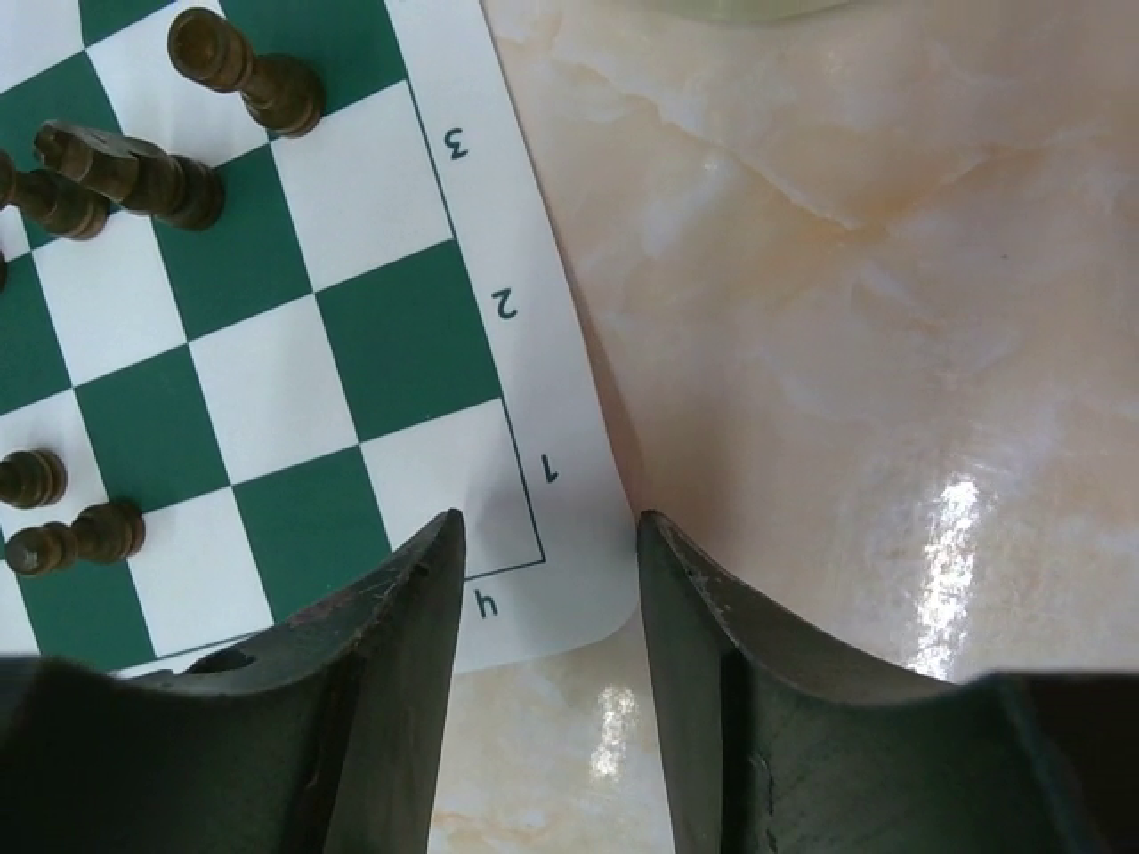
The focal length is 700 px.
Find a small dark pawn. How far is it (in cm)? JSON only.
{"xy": [32, 475], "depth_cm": 17.6}
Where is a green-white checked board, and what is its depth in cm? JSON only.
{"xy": [346, 363], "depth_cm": 16.3}
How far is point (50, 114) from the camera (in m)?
0.175
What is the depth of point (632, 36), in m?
0.144
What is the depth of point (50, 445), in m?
0.183
